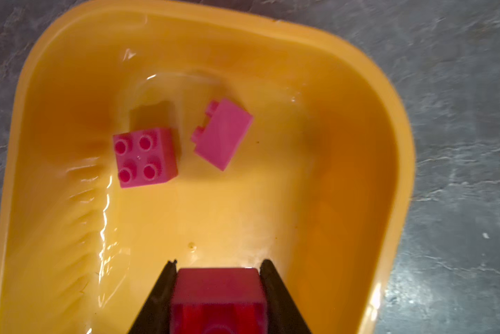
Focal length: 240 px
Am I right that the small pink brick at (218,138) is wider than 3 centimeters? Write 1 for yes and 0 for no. 0
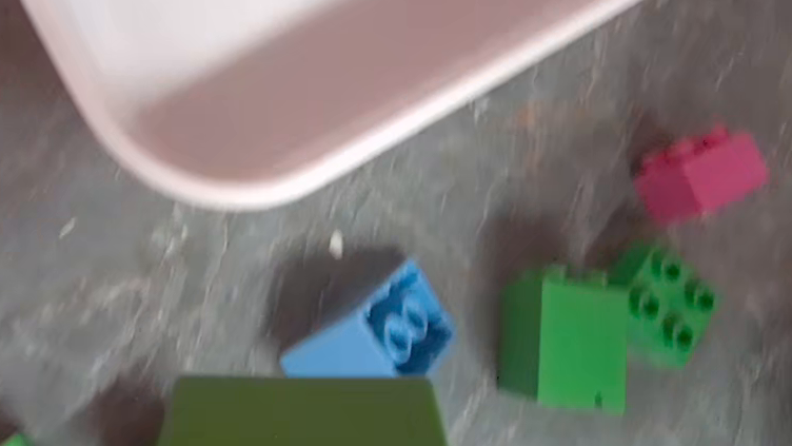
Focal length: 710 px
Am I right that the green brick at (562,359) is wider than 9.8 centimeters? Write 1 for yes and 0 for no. 0
